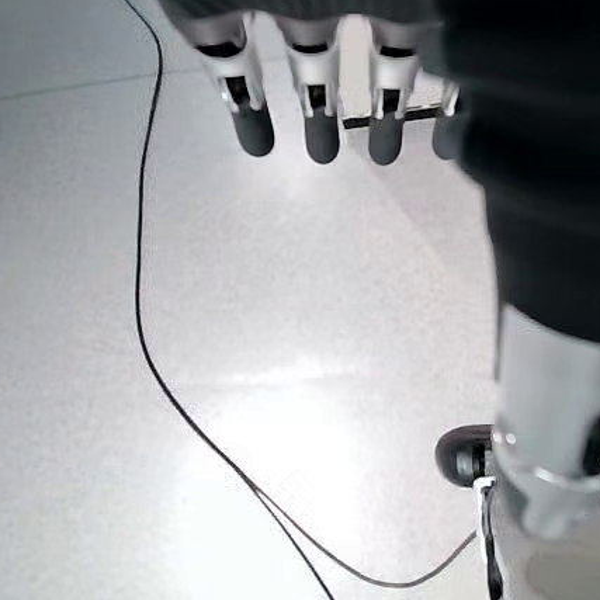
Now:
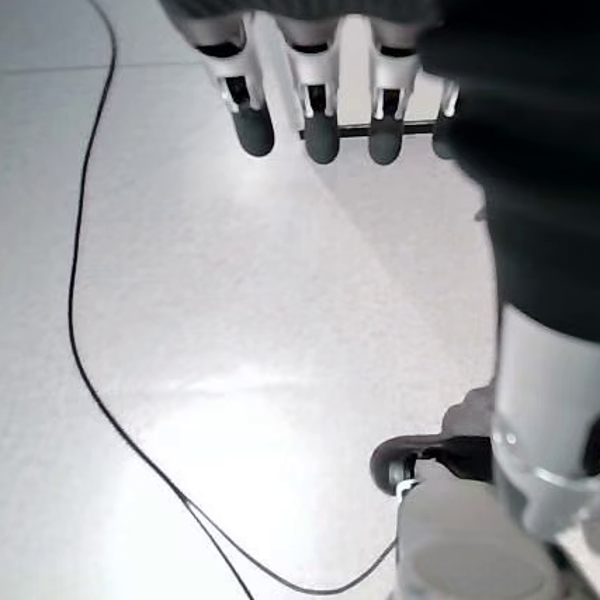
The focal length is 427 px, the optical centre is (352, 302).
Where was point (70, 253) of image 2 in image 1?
[134, 255]
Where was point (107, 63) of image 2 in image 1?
[155, 71]
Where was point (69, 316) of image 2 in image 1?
[137, 314]
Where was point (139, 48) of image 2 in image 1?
[186, 52]
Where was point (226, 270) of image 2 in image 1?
[281, 264]
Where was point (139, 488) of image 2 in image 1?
[211, 477]
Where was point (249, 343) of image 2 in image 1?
[307, 335]
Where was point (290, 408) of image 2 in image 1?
[351, 398]
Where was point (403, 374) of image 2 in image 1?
[465, 362]
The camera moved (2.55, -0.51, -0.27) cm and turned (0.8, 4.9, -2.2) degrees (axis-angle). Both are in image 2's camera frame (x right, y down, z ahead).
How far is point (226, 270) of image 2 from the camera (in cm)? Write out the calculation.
Same point in image 1: (281, 264)
Lens distortion: small
Without the rotation = (281, 264) rotated by (-0.8, -4.9, 2.2) degrees = (244, 266)
Shift in x = 244 - 226 = 18 px
Pixels from centre = 244 - 352 = -108 px
Depth = (focal length * move right - pixels from centre * move ahead) / shift = (427 * 2.55 - (-108) * (-0.27)) / 18 = (1088.85 - 29.16) / 18 = 1059.69 / 18 = 58.9 cm
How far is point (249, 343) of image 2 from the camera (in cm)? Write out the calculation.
Same point in image 1: (307, 335)
Lens distortion: small
Without the rotation = (307, 335) rotated by (-0.8, -4.9, 2.2) degrees = (268, 339)
Shift in x = 268 - 249 = 19 px
Pixels from centre = 268 - 352 = -84 px
Depth = (focal length * move right - pixels from centre * move ahead) / shift = (427 * 2.55 - (-84) * (-0.27)) / 19 = (1088.85 - 22.68) / 19 = 1066.17 / 19 = 56.1 cm
